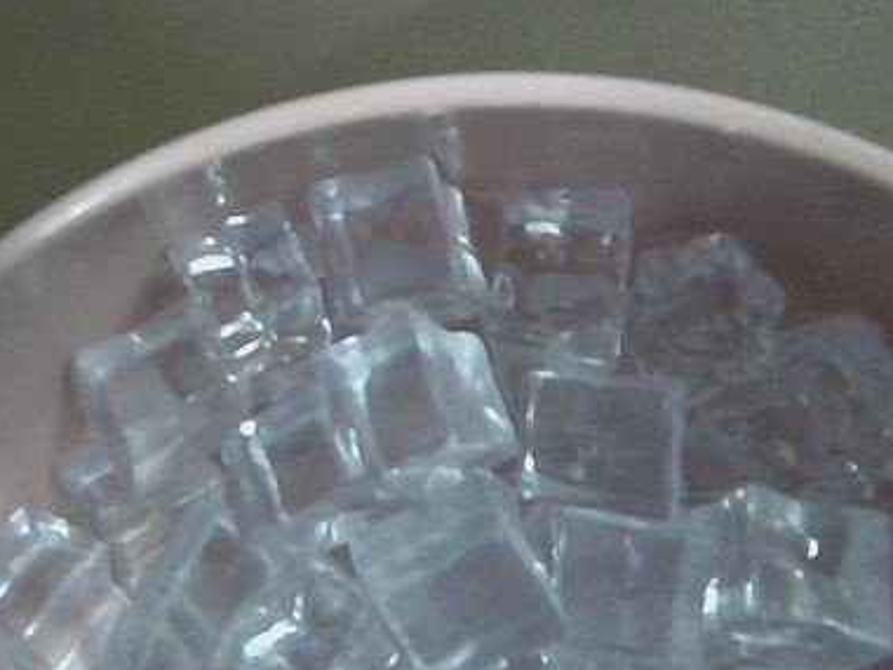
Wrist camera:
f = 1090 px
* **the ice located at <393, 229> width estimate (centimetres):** 2
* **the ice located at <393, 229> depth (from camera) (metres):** 0.16
